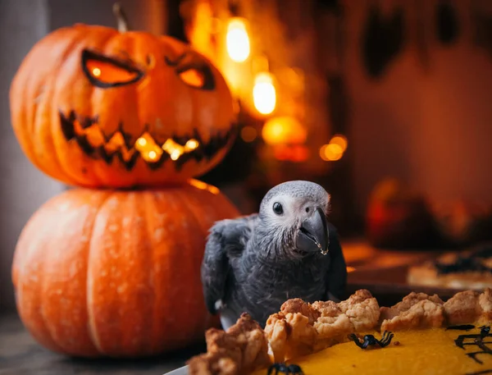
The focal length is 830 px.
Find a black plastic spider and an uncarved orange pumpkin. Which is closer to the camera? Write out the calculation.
Black plastic spider: pixel (372, 340), depth ≈ 55.1 cm
Uncarved orange pumpkin: pixel (117, 270), depth ≈ 74.7 cm
Comparison: 55.1 < 74.7
Closer: black plastic spider
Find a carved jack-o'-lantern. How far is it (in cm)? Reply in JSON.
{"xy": [120, 108], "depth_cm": 75.9}
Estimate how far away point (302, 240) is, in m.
0.60
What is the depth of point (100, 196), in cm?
78.1
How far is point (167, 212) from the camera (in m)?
0.77
